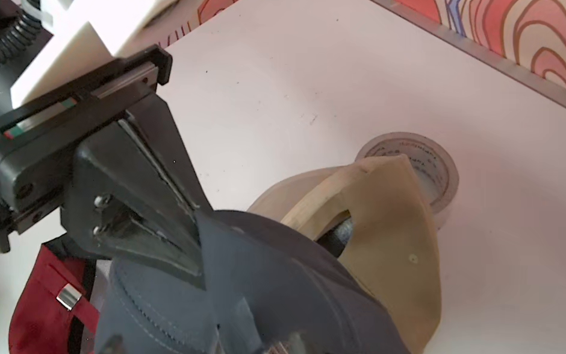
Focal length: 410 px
camera distance the spot at pixel x=462, y=288 minus the spot at pixel x=84, y=214 (centimeters): 26.7
the spot at pixel x=231, y=108 or the spot at pixel x=36, y=53 farther away: spot at pixel x=231, y=108
camera range to the spot at pixel x=494, y=106 (centimeters): 53.2
the spot at pixel x=64, y=155 / the spot at pixel x=231, y=108 distance (centimeters): 46.1
dist the spot at pixel x=462, y=288 to the spot at pixel x=494, y=106 (centimeters): 21.9
the spot at pixel x=404, y=64 vs the spot at pixel x=64, y=155 farther: spot at pixel x=404, y=64
straight-line distance the spot at pixel x=84, y=214 to the spot at pixel x=404, y=64 (centimeters): 51.5
